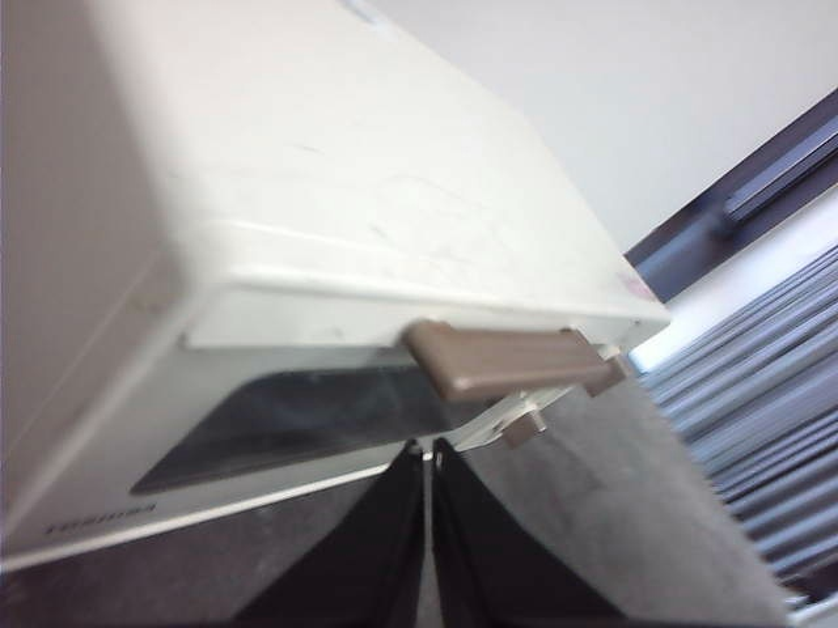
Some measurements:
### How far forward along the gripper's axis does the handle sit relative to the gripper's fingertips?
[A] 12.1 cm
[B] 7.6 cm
[B] 7.6 cm

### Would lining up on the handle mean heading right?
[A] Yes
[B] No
[A] Yes

